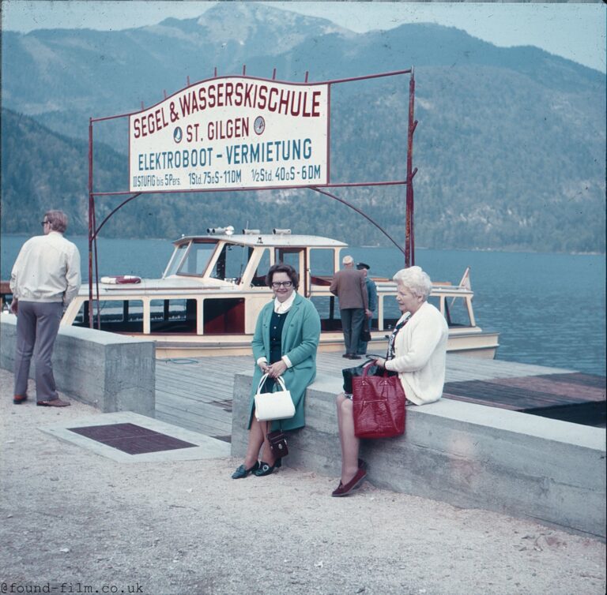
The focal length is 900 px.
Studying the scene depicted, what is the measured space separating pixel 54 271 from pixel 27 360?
99cm

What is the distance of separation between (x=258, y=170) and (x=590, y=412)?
5.94 metres

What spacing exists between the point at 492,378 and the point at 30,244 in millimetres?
8272

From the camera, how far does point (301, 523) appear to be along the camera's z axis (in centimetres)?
517

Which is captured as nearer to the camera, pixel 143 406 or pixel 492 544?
pixel 492 544

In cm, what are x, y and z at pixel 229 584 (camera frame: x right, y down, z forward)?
(-35, 134, 418)

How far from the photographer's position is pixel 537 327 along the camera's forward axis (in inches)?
2677

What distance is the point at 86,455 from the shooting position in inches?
275

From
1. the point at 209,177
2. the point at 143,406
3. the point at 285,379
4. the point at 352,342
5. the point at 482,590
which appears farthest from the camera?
the point at 352,342

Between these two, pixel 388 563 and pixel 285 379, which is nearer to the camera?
pixel 388 563

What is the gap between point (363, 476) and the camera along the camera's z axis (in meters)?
5.78

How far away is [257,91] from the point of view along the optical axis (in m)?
10.4

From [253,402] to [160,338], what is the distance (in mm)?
10565

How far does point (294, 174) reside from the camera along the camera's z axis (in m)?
9.88

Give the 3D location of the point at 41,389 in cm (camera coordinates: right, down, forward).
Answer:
(-260, 91, 888)

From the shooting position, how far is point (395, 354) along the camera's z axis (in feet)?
18.5

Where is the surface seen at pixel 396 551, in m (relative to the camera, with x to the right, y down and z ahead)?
(0.48, 1.31, 4.62)

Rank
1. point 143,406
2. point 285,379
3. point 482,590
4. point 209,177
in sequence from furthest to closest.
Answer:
1. point 209,177
2. point 143,406
3. point 285,379
4. point 482,590

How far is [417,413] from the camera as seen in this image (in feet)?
18.1

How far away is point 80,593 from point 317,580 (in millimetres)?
1090

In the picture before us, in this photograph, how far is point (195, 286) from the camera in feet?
57.4

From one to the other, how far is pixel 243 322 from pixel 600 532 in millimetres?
13572

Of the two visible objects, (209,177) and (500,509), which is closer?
(500,509)
